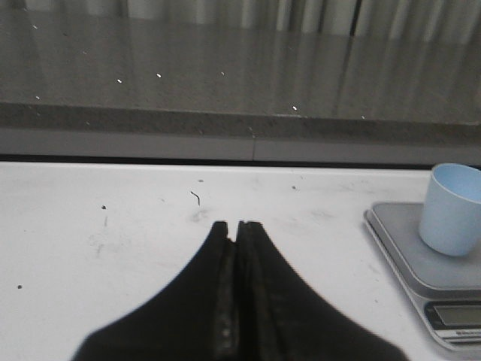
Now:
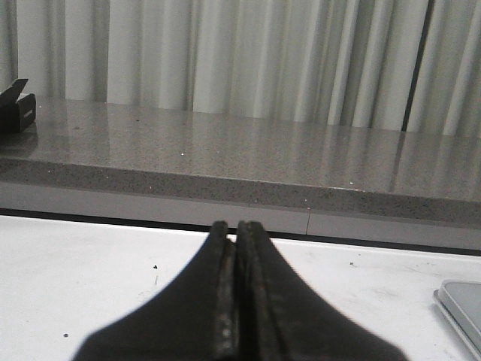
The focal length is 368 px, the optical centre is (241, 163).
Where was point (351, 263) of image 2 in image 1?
[293, 187]
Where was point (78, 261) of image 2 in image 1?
[21, 208]
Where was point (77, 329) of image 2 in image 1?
[30, 280]
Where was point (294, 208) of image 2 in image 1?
[240, 137]
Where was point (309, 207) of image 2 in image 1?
[254, 135]
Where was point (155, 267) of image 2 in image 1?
[103, 207]
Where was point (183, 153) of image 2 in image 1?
[119, 80]
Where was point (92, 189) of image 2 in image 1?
[23, 127]
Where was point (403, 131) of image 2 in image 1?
[351, 36]
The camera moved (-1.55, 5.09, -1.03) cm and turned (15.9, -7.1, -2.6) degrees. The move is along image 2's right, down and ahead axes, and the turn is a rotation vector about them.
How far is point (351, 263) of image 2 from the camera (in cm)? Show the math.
Match in image 1: (293, 187)
Lens distortion: small
Corrected for the turn = (293, 187) rotated by (-15.9, 7.1, 2.6) degrees = (342, 300)
Disparity in y = 300 − 263 = 37 px
Pixels from centre = 300 − 163 = 137 px
Depth = (focal length × move down − pixels from centre × move ahead) ÷ disparity = (368 × 5.09 − 137 × (-1.03)) ÷ 37 = (1873.12 − (-141.11)) ÷ 37 = 2014.23 ÷ 37 = 54.4 cm
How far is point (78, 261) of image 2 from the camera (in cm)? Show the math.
Match in image 1: (21, 208)
Lens distortion: small
Corrected for the turn = (21, 208) rotated by (-15.9, 7.1, 2.6) degrees = (62, 302)
Disparity in y = 302 − 261 = 41 px
Pixels from centre = 302 − 163 = 139 px
Depth = (focal length × move down − pixels from centre × move ahead) ÷ disparity = (368 × 5.09 − 139 × (-1.03)) ÷ 41 = (1873.12 − (-143.17)) ÷ 41 = 2016.29 ÷ 41 = 49.2 cm
